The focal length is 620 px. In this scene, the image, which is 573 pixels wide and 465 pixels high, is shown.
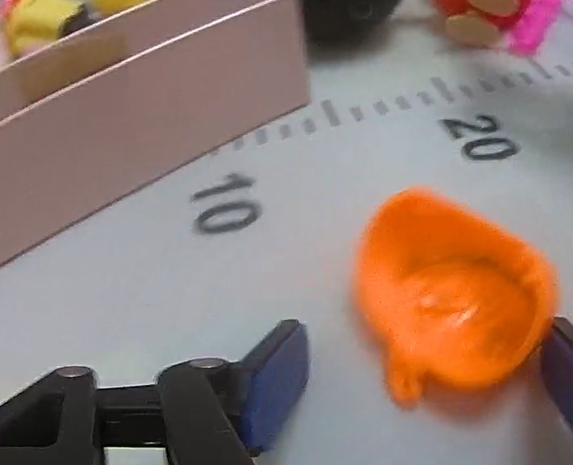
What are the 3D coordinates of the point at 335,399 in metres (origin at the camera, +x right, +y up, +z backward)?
(0.012, -0.045, -0.162)

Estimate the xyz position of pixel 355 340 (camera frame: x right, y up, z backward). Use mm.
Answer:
(19, -31, -173)

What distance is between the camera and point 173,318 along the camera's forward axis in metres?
0.193

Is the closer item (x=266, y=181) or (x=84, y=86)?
(x=84, y=86)

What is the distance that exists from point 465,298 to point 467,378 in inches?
0.79

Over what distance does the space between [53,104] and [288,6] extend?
9.7cm

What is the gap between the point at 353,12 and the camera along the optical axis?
26.7 cm

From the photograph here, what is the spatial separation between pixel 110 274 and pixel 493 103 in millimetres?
166

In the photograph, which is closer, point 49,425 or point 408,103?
point 49,425

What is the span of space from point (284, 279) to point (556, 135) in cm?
12.1

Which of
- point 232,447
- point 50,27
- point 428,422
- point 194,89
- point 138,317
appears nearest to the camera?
point 232,447

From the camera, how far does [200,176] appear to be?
0.239m

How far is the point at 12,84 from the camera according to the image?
0.632ft

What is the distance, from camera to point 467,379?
0.143 meters

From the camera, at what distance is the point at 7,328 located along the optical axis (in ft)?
0.659

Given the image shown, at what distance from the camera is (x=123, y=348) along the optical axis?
187mm

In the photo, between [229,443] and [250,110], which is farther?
[250,110]

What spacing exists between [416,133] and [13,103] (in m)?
0.152

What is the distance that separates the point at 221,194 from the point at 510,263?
0.392 feet

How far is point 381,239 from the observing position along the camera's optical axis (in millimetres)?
157

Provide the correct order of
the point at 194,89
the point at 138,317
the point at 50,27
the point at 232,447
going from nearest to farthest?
the point at 232,447, the point at 138,317, the point at 194,89, the point at 50,27

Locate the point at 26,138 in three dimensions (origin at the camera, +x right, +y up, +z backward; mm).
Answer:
(-92, 30, -200)

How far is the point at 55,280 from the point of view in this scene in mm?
213
